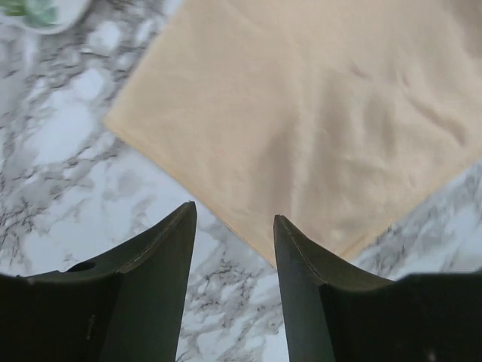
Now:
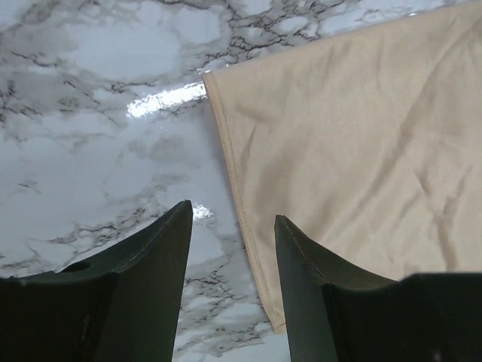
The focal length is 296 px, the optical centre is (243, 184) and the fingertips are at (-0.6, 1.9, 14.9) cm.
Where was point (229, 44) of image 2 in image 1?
[114, 80]
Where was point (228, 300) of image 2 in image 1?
[250, 280]
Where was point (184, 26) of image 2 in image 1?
[81, 91]
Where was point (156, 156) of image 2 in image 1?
[124, 194]
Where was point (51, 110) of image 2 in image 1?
[50, 201]
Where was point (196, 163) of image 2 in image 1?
[152, 182]
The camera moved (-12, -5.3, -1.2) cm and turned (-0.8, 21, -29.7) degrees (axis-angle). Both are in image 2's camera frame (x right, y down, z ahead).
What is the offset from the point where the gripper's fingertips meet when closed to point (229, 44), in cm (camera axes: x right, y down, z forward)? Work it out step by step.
Match in image 1: (114, 80)
Lens distortion: small
Without the rotation = (114, 80) rotated by (0.8, -21, 29.7) degrees = (54, -42)
Shift in x = 54 - 229 = -175 px
Pixels from centre = 54 - 243 = -189 px
Depth = (focal length * move right - pixels from centre * move ahead) / shift = (296 * (-12) - (-189) * (-1.2)) / (-175) = (-3552 - 226.8) / (-175) = -3778.8 / (-175) = 21.6 cm
Right of the camera = (x - centre x) * depth / focal length = (229 - 243) * 21.6 / 296 = -1.0 cm
Down from the camera = (y - centre y) * depth / focal length = (44 - 184) * 21.6 / 296 = -10.2 cm
Offset = (right, down, depth) - fingertips = (-1.0, -10.2, 21.6) - (-0.6, 1.9, 14.9) = (-0.4, -12.1, 6.7) cm
If I closed now, would that point be between the fingertips? no
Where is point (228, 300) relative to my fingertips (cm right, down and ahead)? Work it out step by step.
Match in image 1: (250, 280)
Lens distortion: small
Without the rotation = (250, 280) rotated by (0.8, -21, 29.7) degrees = (89, 245)
Shift in x = 89 - 228 = -139 px
Pixels from centre = 89 - 243 = -154 px
Depth = (focal length * move right - pixels from centre * move ahead) / shift = (296 * (-12) - (-154) * (-1.2)) / (-139) = (-3552 - 184.8) / (-139) = -3736.8 / (-139) = 26.9 cm
Right of the camera = (x - centre x) * depth / focal length = (228 - 243) * 26.9 / 296 = -1.4 cm
Down from the camera = (y - centre y) * depth / focal length = (300 - 184) * 26.9 / 296 = 10.5 cm
Offset = (right, down, depth) - fingertips = (-1.4, 10.5, 26.9) - (-0.6, 1.9, 14.9) = (-0.8, 8.6, 12.0) cm
If I closed now, would that point be between the fingertips? no
